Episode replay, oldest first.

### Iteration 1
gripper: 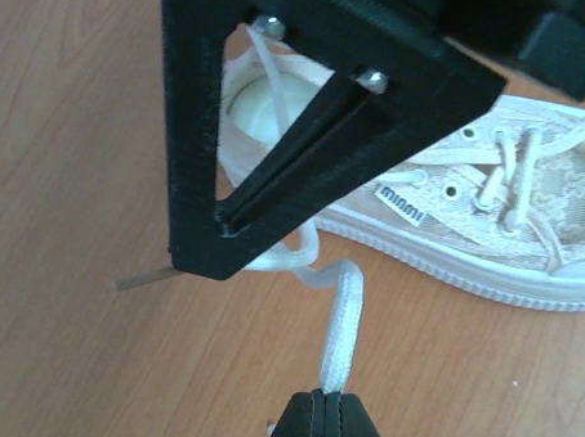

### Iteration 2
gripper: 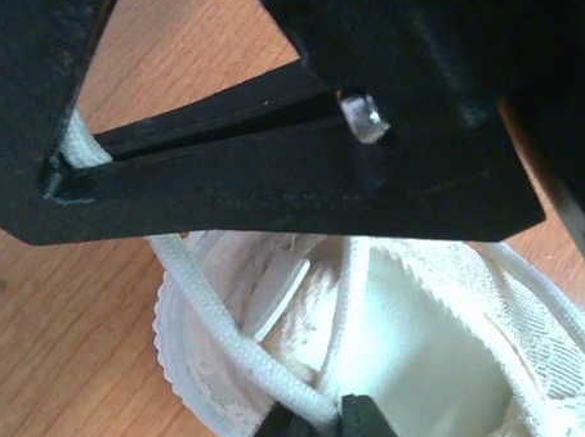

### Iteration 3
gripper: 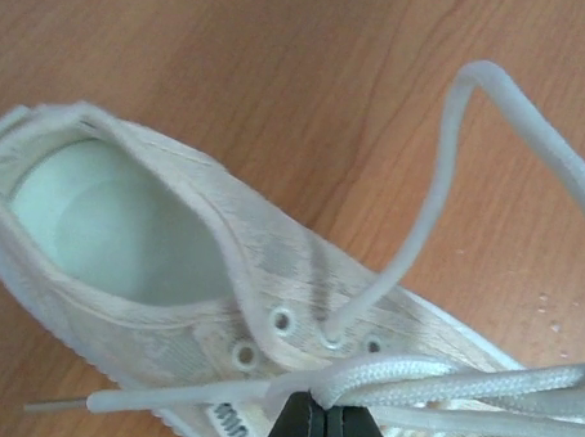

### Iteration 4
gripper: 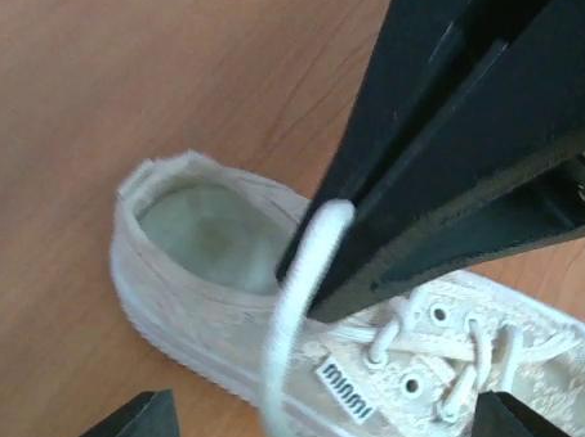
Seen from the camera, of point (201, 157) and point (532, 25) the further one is point (201, 157).
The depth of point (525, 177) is 0.079 meters.
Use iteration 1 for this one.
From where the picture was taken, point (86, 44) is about 0.358 meters away.
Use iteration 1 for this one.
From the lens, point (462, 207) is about 0.224 meters away.
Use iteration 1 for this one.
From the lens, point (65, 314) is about 0.311 meters away.
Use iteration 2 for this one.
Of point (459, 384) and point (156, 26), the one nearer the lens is point (459, 384).
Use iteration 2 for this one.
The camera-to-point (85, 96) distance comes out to 0.167 meters.
